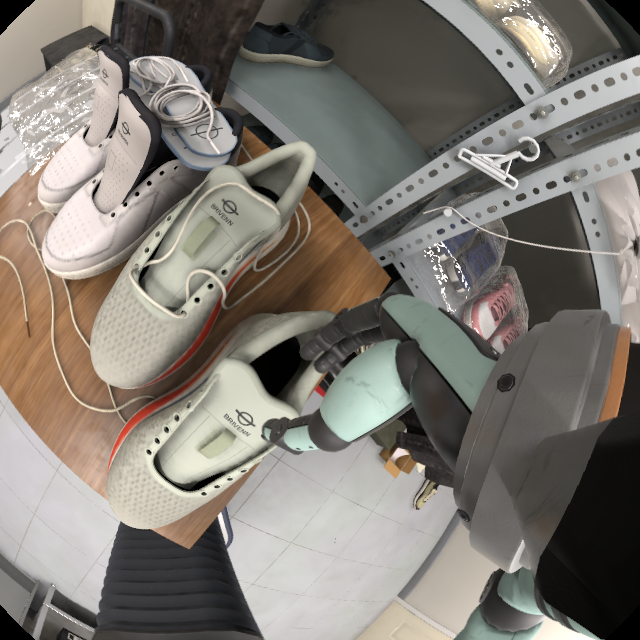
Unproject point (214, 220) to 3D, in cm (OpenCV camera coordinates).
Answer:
(-8.3, -7.8, 18.2)

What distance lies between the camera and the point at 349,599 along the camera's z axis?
1128 mm

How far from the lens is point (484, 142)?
49.2 centimetres

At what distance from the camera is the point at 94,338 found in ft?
0.540

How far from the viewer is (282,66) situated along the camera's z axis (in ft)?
1.306

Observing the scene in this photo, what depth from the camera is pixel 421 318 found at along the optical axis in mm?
83

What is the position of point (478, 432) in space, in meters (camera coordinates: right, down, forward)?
(0.030, 0.021, 0.039)

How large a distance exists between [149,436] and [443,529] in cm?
272.4

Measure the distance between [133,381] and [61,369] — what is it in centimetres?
12.2

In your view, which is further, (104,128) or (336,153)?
(336,153)

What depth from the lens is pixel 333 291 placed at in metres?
0.362

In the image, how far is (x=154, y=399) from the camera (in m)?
0.235

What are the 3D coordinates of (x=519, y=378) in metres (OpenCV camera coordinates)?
(0.037, 0.011, 0.037)

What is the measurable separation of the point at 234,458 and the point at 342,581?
1981mm

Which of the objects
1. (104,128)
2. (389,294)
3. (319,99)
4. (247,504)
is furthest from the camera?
(247,504)

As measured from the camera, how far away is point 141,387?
20.8 cm

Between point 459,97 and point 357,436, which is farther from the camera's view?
point 459,97

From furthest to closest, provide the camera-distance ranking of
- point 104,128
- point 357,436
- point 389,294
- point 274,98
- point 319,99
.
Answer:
point 319,99 > point 274,98 > point 104,128 > point 389,294 > point 357,436

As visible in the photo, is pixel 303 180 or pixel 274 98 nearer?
pixel 303 180

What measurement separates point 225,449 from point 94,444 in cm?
18.7

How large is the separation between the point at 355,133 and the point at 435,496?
2352 mm

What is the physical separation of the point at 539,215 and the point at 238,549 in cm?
188.8

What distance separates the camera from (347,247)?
15.18 inches
